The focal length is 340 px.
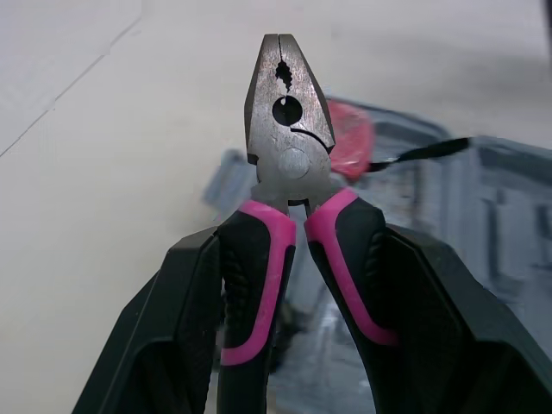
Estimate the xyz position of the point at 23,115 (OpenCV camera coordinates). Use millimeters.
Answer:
(-207, -77, 273)

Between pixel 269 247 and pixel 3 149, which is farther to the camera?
pixel 3 149

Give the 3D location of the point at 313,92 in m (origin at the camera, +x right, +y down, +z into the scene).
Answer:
(0.012, -0.037, 0.106)

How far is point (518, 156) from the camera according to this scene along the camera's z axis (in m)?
0.229

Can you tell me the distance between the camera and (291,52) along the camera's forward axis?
0.109 m

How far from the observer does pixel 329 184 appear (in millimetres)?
96

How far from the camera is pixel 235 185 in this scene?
0.201 m

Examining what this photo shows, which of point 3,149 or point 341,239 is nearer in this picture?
point 341,239

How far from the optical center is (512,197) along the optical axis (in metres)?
0.215

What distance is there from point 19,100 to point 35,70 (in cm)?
4.1

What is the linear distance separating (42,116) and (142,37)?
0.126m

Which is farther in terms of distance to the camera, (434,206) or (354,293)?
(434,206)

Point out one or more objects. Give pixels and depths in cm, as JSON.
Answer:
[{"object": "pliers", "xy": [289, 154], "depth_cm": 9.9}]

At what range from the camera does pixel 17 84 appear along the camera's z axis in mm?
294

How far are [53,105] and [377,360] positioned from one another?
0.316 m

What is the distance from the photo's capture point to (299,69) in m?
0.108

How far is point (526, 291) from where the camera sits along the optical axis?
188 millimetres

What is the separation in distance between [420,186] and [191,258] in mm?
191
